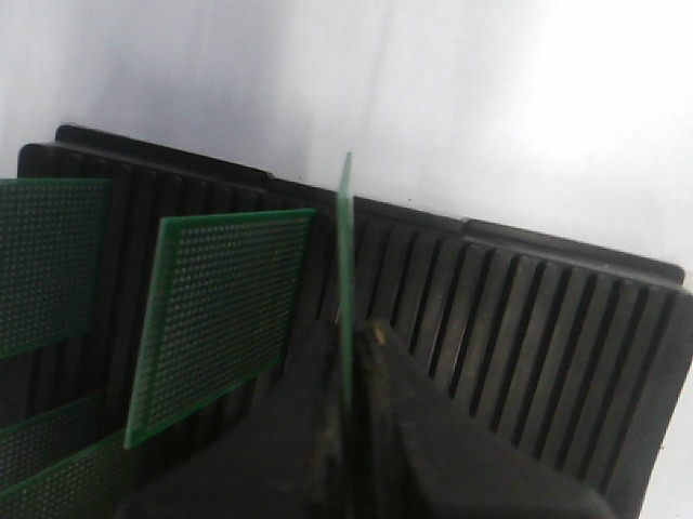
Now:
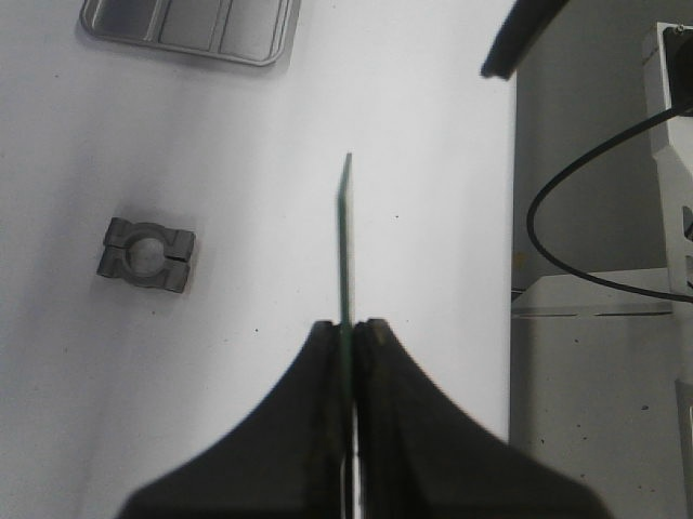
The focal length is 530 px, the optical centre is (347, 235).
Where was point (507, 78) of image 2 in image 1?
moved
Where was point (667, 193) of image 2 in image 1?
out of view
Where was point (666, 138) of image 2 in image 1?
out of view
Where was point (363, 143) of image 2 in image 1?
out of view
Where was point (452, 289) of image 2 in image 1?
out of view
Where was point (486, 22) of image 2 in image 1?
out of view
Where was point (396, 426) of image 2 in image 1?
on the gripper
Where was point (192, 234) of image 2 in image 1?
out of view
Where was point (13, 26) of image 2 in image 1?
out of view
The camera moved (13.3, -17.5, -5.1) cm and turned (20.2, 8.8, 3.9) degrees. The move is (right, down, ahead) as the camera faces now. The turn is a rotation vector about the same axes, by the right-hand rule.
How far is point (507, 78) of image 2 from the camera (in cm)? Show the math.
Same point in image 1: it moved, so can't triangulate
Depth by eye ≈ 12.6 cm
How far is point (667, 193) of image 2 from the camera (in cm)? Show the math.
Same point in image 1: out of view, so can't triangulate
Depth by eye ≈ 41.4 cm
